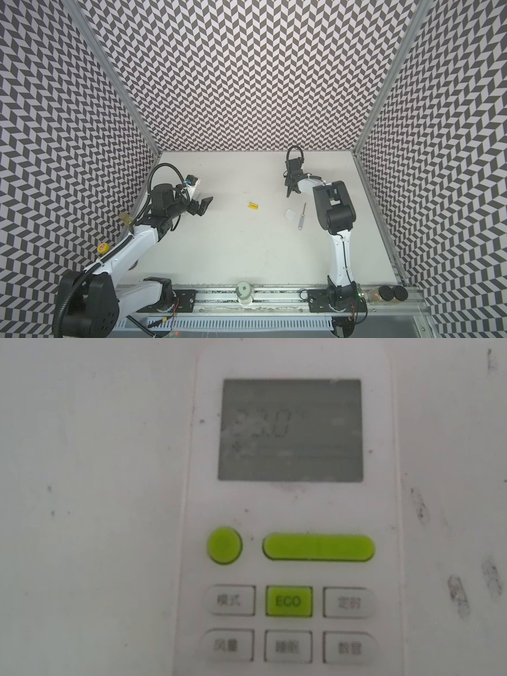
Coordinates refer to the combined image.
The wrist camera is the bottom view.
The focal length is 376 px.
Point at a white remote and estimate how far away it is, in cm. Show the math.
Pixel: (289, 517)
Edges: (175, 588), (405, 588)
Apparent span = 405 − 175 = 230 px
Actual span ≈ 5.3 cm
Depth = focal length × actual span / apparent span = 376 × 5.3 / 230 = 8.7 cm
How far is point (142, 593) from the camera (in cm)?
10.6
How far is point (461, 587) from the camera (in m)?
0.10
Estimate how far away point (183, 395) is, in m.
0.12
